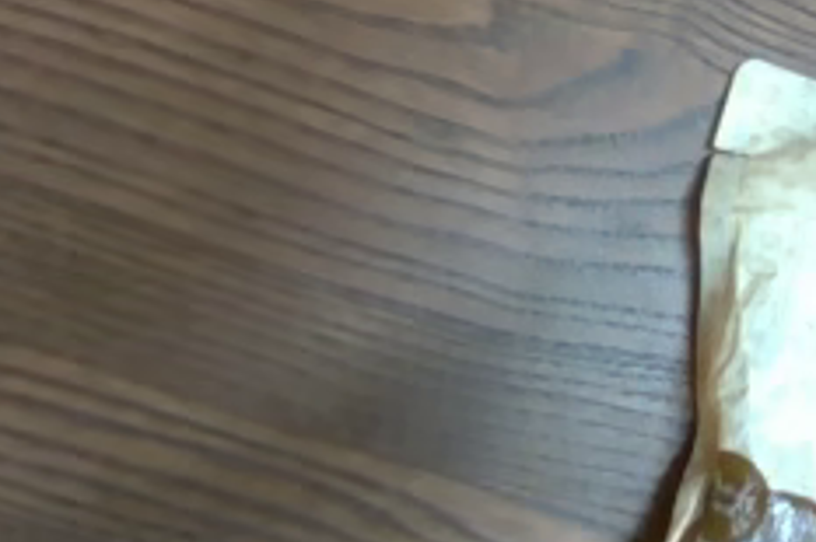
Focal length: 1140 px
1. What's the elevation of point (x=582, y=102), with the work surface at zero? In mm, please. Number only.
0
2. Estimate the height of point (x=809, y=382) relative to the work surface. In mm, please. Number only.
25
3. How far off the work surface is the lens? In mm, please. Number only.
297
